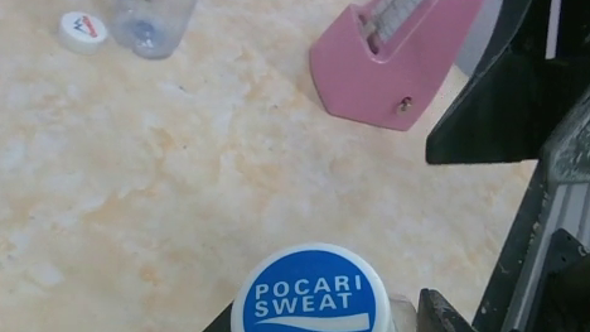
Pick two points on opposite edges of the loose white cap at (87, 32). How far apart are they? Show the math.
Real size ~ 3.3 cm
Endpoints: (58, 32), (107, 32)
Apparent size = 107 - 58 = 49 px
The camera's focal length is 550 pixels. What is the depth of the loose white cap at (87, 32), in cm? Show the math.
Distance from the camera = focal length * real size / apparent size = 550 * 3.3 / 49 = 37.0 cm
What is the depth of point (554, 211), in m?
0.621
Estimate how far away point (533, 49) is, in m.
0.257
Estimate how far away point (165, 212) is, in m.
0.361
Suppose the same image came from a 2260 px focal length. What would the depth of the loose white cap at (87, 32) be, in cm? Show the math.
Distance from the camera = focal length * real size / apparent size = 2260 * 3.3 / 49 = 152.2 cm
